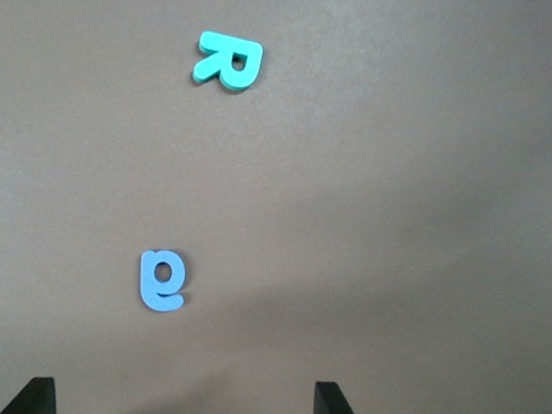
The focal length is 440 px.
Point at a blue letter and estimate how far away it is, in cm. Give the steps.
Location: (160, 296)
Opposite edges: (162, 251), (162, 311)
Apparent size = 311 - 251 = 60 px
Real size ≈ 3.2 cm
Depth = focal length · real size / apparent size = 440 · 3.2 / 60 = 23.5 cm
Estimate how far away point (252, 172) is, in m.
0.243
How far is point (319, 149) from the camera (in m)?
0.245
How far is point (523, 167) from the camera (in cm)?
25.5
